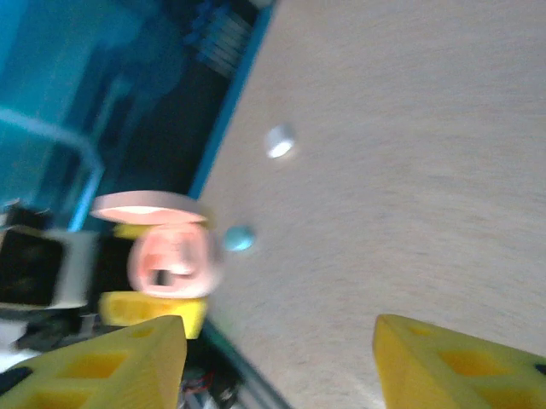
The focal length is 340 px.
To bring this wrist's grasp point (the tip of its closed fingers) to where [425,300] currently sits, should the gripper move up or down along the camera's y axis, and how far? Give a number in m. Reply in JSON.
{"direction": "down", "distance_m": 0.067}

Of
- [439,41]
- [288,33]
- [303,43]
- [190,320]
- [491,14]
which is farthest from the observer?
[288,33]

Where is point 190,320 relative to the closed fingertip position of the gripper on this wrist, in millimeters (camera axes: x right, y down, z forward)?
(-49, 29, 95)

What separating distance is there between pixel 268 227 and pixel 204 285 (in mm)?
408

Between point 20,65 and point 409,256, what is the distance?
0.707 metres

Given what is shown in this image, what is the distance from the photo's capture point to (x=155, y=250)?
0.182 metres

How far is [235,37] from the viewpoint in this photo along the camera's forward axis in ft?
2.661

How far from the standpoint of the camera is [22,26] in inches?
22.53

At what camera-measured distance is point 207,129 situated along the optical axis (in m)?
0.826

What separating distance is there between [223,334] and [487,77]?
0.539 metres

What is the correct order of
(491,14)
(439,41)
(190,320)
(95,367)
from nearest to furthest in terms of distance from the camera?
(95,367) → (190,320) → (491,14) → (439,41)

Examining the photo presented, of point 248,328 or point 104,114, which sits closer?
point 248,328

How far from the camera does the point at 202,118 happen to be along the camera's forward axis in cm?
81.2

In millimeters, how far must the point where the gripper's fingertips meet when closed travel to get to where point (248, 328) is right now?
481

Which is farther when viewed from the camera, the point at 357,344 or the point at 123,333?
the point at 357,344

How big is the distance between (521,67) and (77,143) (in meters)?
0.733

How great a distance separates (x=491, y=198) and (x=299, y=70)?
429mm

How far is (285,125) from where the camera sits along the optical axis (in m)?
0.623

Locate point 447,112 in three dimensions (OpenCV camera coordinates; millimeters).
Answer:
(212, -116, 405)

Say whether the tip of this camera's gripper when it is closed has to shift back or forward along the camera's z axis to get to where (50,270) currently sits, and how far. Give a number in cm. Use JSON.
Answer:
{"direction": "forward", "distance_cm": 10.4}

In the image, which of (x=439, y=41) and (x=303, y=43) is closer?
(x=439, y=41)

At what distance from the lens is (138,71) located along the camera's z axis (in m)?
0.699

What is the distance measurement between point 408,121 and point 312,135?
0.551 ft

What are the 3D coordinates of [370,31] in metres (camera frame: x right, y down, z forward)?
(0.156, -0.286, 0.535)

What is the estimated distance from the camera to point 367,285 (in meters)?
0.417

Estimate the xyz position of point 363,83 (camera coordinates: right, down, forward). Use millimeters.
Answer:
(138, -194, 515)

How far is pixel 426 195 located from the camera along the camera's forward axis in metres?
0.395
